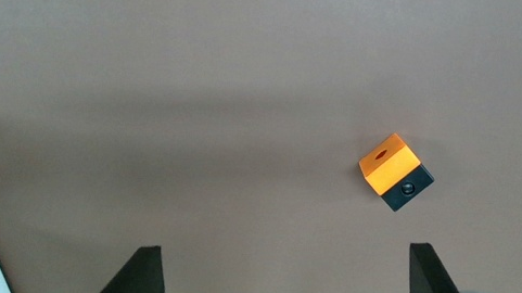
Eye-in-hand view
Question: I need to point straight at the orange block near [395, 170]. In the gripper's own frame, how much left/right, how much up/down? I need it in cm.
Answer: right by 12.3 and down by 8.4

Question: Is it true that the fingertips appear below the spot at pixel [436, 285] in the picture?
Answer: no

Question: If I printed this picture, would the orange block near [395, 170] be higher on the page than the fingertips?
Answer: yes

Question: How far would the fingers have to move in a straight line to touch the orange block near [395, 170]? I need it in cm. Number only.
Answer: 41.7

